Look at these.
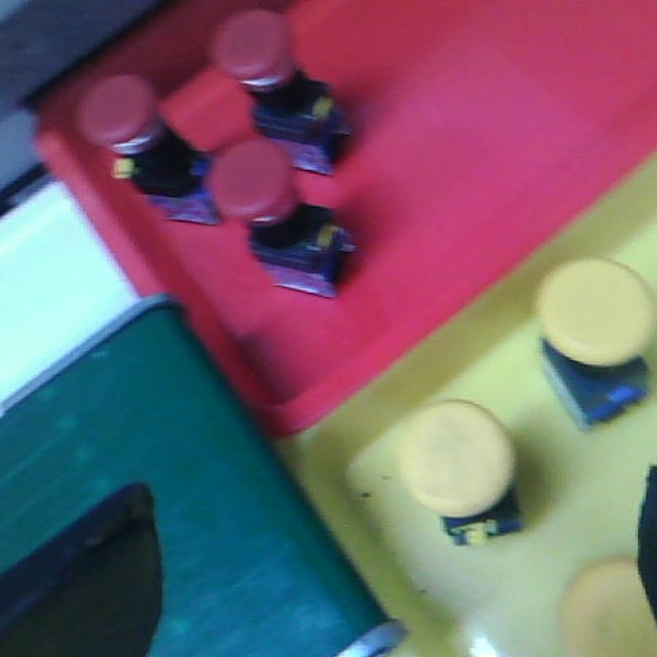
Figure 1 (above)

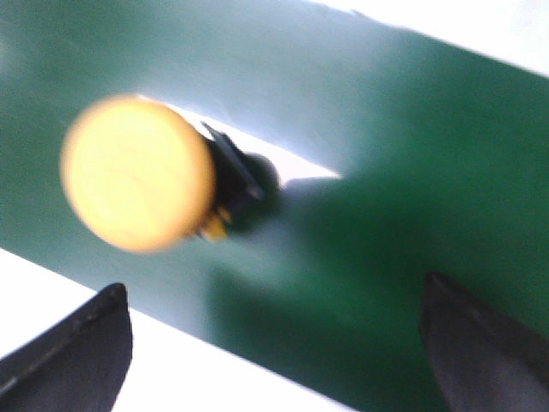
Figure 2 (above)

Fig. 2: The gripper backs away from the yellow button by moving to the right.
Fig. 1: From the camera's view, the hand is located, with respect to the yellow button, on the left.
